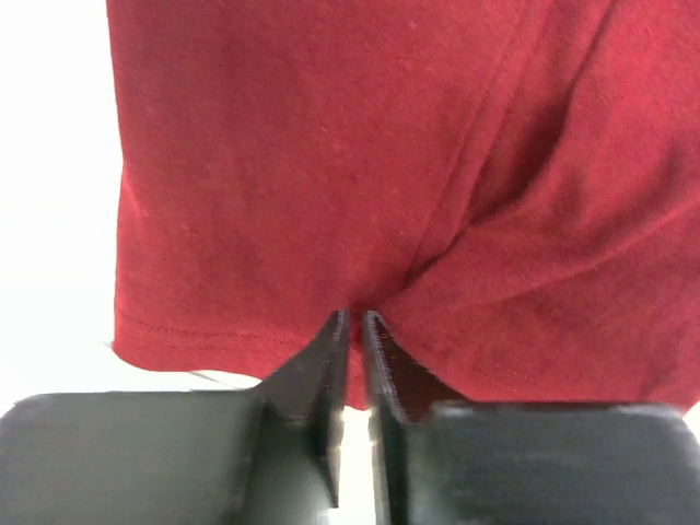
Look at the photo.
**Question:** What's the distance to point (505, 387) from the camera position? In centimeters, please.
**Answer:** approx. 16.6 cm

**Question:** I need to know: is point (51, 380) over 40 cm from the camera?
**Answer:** no

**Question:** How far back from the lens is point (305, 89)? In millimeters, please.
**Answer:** approx. 121 mm

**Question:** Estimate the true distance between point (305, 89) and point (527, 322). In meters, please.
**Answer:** approx. 0.107 m

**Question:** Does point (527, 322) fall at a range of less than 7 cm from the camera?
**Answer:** no

